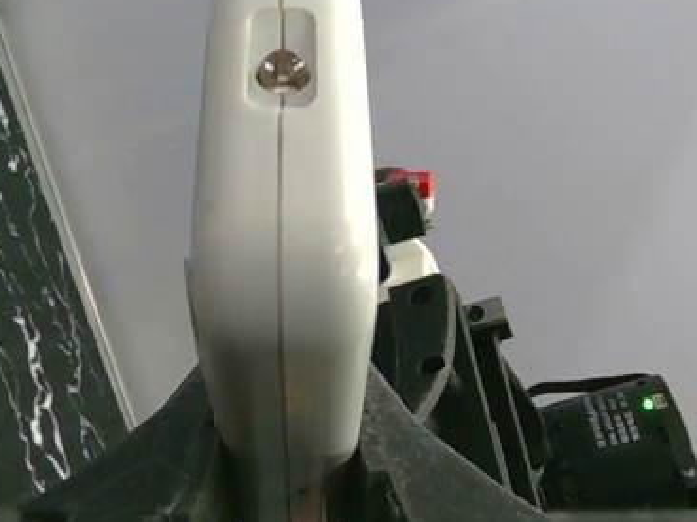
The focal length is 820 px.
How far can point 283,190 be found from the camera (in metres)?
0.077

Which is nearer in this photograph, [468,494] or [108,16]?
[468,494]

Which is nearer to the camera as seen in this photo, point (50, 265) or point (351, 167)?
point (351, 167)

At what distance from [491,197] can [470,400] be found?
1.701 feet

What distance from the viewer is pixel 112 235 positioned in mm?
848

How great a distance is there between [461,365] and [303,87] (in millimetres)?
196

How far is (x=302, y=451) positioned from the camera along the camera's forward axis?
0.093m

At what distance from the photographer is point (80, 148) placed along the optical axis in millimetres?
848

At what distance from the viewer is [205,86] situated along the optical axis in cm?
8.5

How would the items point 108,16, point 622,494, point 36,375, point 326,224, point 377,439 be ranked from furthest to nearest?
point 108,16 > point 36,375 > point 622,494 > point 377,439 > point 326,224

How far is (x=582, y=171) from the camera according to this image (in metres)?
0.746

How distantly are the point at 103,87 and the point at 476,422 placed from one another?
2.250 ft

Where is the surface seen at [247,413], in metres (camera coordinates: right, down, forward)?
(-0.011, 0.016, 0.087)

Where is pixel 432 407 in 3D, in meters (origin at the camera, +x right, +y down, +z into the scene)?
(0.027, 0.047, 0.265)

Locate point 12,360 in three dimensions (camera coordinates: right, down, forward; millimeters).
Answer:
(-270, 80, 642)

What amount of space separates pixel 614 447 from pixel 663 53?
1.639ft

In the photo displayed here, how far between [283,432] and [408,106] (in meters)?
0.708

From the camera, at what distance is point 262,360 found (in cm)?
7.9

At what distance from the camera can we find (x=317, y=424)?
0.089 m

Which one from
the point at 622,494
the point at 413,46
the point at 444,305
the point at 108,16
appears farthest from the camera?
the point at 108,16

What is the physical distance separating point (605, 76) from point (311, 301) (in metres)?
0.717

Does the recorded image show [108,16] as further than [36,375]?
Yes

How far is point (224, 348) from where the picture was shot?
7.9 cm
